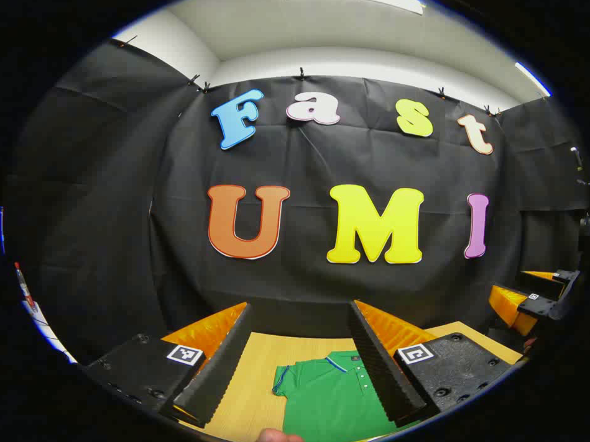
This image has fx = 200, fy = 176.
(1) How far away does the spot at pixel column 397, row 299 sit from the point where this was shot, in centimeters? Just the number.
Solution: 59.7
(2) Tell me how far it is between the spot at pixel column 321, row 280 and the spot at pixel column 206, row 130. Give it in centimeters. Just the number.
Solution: 84.6
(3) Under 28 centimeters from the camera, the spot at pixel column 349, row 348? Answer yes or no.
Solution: no
